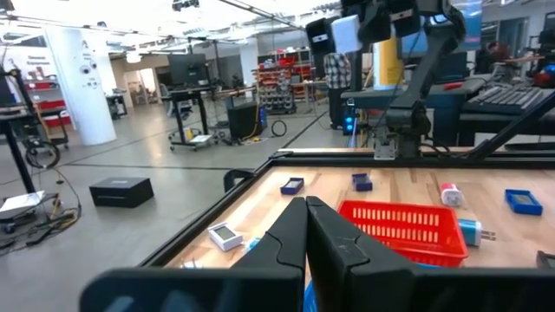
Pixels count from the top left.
Who's farther from the camera here, the surface at (112, 197) or the surface at (168, 152)? Reply in plain English.
Answer: Of the surface at (112, 197) and the surface at (168, 152), the more remote from the camera is the surface at (168, 152).
Can you tell how far the surface at (423, 96) is from the camera? A rough figure will do. Reply in plain English.
Answer: The camera is separated from the surface at (423, 96) by 0.7 m.
how far the surface at (43, 162) from the surface at (316, 26)
A rough figure will do. Reply in plain English.
Answer: The segment joining the surface at (43, 162) and the surface at (316, 26) has a length of 3.8 m.
Let me know whether the surface at (186, 190) is farther from the camera than 5 m.
Answer: Nope.
Depth reading at the surface at (110, 74)? A rough figure will do. Reply in plain English.
Answer: The surface at (110, 74) sits 5.4 m from the camera.
